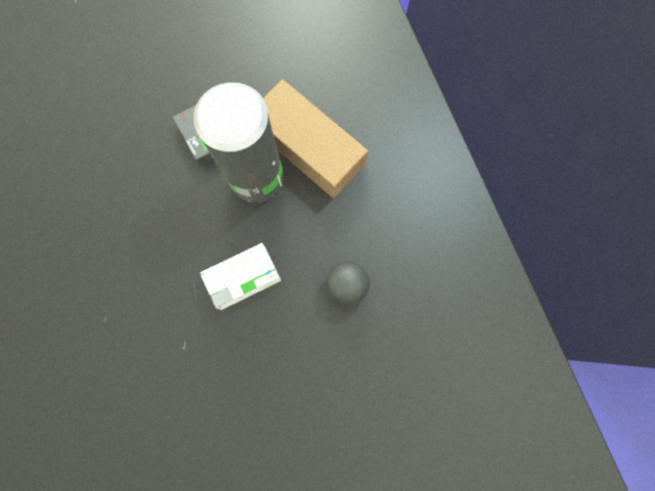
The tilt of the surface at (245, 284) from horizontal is 1 degree.
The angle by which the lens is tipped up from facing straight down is 11 degrees.
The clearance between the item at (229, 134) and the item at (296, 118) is 0.8 centimeters.
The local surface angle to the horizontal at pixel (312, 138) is 0 degrees.
